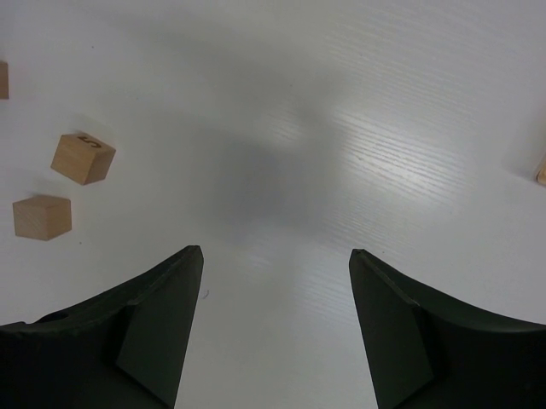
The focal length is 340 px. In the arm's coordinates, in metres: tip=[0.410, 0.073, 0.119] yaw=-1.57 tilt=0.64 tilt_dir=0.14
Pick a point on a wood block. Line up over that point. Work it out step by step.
Wood block: at (84, 158)
Spot straight below the gripper: (290, 199)
Offset right in the picture ~ -0.158 m
Offset up in the picture ~ 0.036 m
Picture right, in the arm's axes = (cos(yaw), sin(yaw)) = (cos(-1.57), sin(-1.57)) = (0.001, -1.000)
Picture up, in the arm's axes = (-sin(yaw), cos(yaw)) = (1.000, 0.001)
Move = offset right * picture right + offset up * picture up = -0.158 * (0.001, -1.000) + 0.036 * (1.000, 0.001) = (0.036, 0.158) m
Goal = tip + move = (0.410, 0.073) + (0.036, 0.158) = (0.446, 0.231) m
Distance to move = sqrt(0.036**2 + 0.158**2) = 0.162 m
Already lined up (within 0.02 m)? 0.162 >= 0.02, so no
